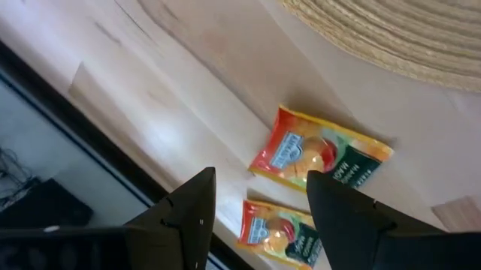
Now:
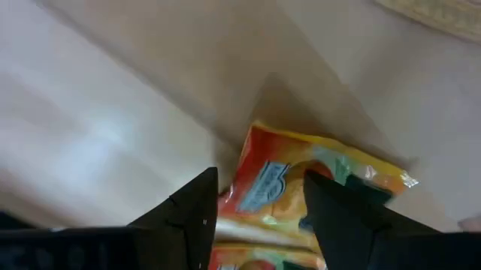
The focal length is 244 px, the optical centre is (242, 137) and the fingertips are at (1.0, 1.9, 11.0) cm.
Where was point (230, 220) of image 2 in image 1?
[263, 175]
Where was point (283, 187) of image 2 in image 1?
[301, 152]
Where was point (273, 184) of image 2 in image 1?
[293, 148]
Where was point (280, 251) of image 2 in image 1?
[297, 213]
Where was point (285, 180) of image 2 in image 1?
[302, 148]
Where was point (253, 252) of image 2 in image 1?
[278, 210]
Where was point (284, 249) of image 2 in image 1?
[300, 212]
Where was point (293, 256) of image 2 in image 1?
[306, 219]
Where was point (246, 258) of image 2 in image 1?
[272, 214]
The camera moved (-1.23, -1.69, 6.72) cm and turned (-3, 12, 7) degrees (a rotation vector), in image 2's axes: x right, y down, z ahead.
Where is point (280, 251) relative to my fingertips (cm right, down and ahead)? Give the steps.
In image 1: (297, 213)
Lens distortion: small
Without the rotation = (297, 213) rotated by (3, -12, -7) degrees = (252, 193)
Parallax in y = 193 - 251 = -58 px
Pixels from centre = 193 - 137 = 56 px
Depth = (focal length · move down - pixels from centre · move ahead) / parallax = (244 · (-1.69) - 56 · 6.72) / (-58) = (-412.36 - 376.32) / (-58) = -788.68 / (-58) = 13.6 cm
Right of the camera = (x - centre x) · depth / focal length = (280 - 242) · 13.6 / 244 = 2.1 cm
Down from the camera = (y - centre y) · depth / focal length = (251 - 137) · 13.6 / 244 = 6.4 cm
From the fingertips = (right, down, depth) - fingertips = (2.1, 6.4, 13.6) - (1.0, 1.9, 11.0) = (1.1, 4.5, 2.6) cm
Between the fingers? no
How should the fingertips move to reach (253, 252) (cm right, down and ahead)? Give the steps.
In image 1: (278, 210)
Lens distortion: small
Without the rotation = (278, 210) rotated by (3, -12, -7) degrees = (234, 194)
Parallax in y = 194 - 252 = -58 px
Pixels from centre = 194 - 137 = 57 px
Depth = (focal length · move down - pixels from centre · move ahead) / parallax = (244 · (-1.69) - 57 · 6.72) / (-58) = (-412.36 - 383.04) / (-58) = -795.4 / (-58) = 13.7 cm
Right of the camera = (x - centre x) · depth / focal length = (253 - 242) · 13.7 / 244 = 0.6 cm
Down from the camera = (y - centre y) · depth / focal length = (252 - 137) · 13.7 / 244 = 6.5 cm
From the fingertips = (right, down, depth) - fingertips = (0.6, 6.5, 13.7) - (1.0, 1.9, 11.0) = (-0.4, 4.6, 2.7) cm
Between the fingers? no
